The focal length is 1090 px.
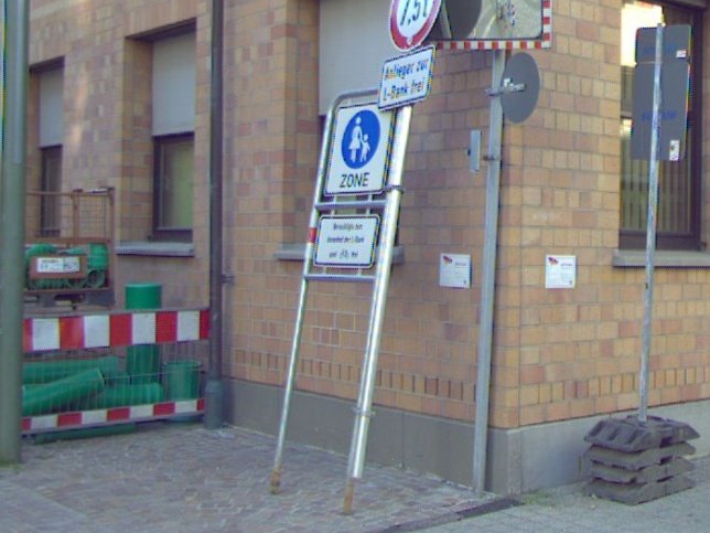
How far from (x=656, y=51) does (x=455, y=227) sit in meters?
1.75

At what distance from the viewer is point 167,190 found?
11692 mm

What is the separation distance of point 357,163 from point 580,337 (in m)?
1.92

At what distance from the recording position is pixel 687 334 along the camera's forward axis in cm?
811

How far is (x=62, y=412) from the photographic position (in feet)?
29.3

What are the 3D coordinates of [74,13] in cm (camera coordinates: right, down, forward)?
(-304, -265, 1216)

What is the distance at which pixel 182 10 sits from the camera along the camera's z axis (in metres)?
10.2

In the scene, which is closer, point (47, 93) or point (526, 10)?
point (526, 10)

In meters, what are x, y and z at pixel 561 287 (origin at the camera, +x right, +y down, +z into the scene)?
(1.40, 0.14, 7.24)

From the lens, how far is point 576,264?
7329 millimetres

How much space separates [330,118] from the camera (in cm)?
721

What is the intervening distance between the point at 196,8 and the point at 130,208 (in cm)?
235

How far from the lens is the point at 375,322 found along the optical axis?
650 cm

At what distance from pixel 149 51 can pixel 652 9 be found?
209 inches

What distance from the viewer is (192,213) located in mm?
10051

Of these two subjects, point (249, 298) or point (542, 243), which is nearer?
point (542, 243)

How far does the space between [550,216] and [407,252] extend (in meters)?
1.07

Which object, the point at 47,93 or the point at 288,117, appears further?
the point at 47,93

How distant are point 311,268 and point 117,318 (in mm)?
2540

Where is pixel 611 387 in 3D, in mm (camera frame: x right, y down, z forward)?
(1816, 828, 7562)

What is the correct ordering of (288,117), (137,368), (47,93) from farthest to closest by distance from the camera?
(47,93) > (137,368) > (288,117)

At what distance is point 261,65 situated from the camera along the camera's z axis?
29.9 feet

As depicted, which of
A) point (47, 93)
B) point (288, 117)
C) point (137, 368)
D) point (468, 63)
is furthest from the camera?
point (47, 93)
